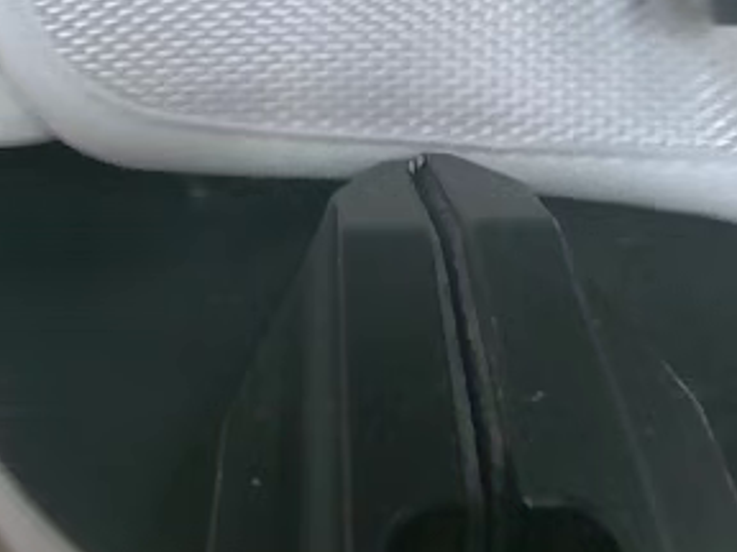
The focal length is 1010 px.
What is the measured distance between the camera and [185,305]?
0.099m

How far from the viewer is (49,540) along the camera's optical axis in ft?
0.308

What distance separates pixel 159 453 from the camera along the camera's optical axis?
0.095m

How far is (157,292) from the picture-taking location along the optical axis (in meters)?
0.099

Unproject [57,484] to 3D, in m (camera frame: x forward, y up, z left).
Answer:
(0.095, -0.019, 0.029)

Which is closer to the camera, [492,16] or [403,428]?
[403,428]

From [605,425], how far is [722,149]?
5.1 centimetres

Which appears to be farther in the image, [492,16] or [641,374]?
[492,16]

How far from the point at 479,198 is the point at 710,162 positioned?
35 millimetres

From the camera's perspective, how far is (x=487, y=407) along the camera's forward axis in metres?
0.062

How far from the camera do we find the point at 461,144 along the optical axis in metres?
0.099

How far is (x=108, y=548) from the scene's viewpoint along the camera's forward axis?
9.2 cm

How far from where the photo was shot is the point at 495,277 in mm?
70

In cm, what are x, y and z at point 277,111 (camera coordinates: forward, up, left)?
(9.9, 1.6, 0.9)

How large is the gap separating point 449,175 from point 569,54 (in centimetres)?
2.8

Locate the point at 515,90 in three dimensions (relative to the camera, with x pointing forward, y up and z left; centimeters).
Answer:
(10.1, 1.9, -1.5)

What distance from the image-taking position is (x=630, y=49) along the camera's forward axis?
10.4 cm

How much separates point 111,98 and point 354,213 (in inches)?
1.41
